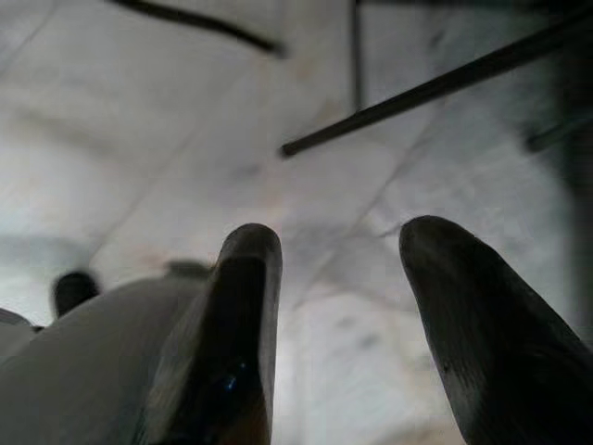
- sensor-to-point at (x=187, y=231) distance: 590 millimeters
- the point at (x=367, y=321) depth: 596 millimeters
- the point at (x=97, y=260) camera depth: 586 millimeters
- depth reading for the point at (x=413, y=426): 589 millimeters
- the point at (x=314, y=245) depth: 602 millimeters
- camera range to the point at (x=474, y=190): 636 millimeters
